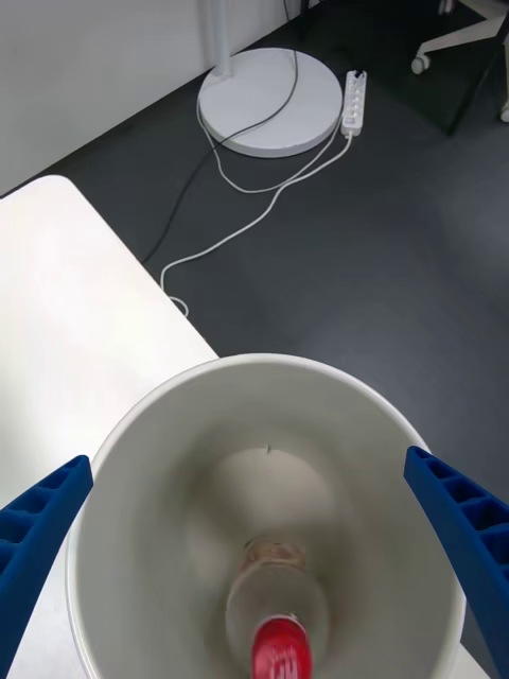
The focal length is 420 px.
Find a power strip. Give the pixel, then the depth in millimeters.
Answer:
(354, 100), 1625 millimeters

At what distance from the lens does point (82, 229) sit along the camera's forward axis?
1.907 feet

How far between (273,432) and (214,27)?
6.010ft

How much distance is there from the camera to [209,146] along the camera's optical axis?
64.09 inches

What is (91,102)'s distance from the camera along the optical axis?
61.16 inches

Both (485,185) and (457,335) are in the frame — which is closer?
(457,335)

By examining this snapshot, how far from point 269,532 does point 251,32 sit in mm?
2111

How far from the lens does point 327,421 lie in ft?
1.039

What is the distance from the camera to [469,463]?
3.588 ft

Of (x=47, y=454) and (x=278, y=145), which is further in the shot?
(x=278, y=145)

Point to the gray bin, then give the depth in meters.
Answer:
(158,476), 0.325 meters

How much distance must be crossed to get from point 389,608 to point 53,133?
70.73 inches

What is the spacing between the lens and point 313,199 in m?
1.490

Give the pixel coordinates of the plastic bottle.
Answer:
(278, 590)

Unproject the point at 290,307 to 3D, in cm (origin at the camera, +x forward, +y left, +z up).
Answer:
(131.4, -12.5, 11.2)

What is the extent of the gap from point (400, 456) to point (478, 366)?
1.106 meters

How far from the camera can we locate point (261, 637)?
0.215 m

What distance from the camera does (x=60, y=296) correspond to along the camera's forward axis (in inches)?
21.35

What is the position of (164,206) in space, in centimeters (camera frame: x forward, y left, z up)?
(151.6, 31.1, 49.7)
